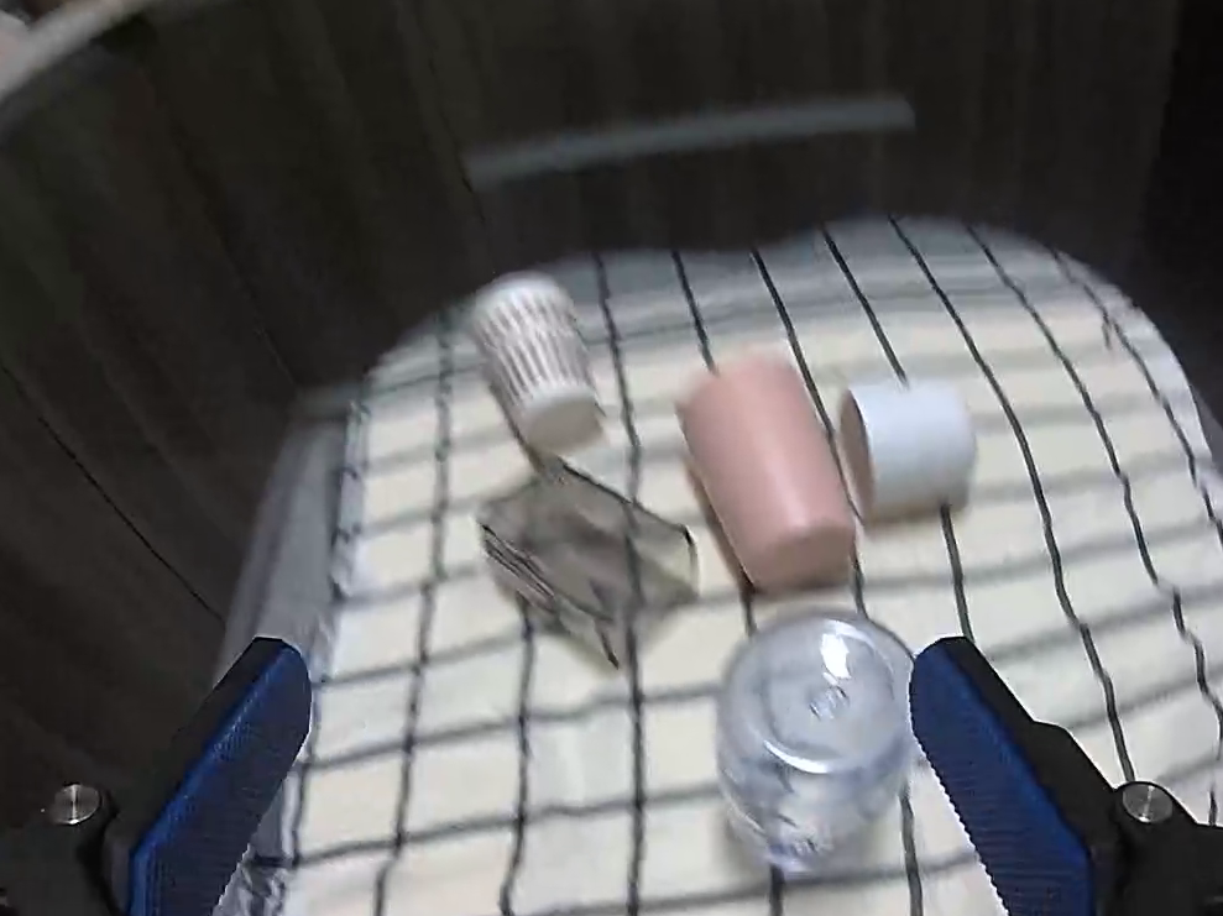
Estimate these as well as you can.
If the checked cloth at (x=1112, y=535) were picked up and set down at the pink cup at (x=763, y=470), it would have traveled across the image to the left.
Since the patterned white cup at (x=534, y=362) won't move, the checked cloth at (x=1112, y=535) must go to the left in the image to meet it.
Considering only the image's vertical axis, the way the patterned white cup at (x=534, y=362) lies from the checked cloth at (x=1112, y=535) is up.
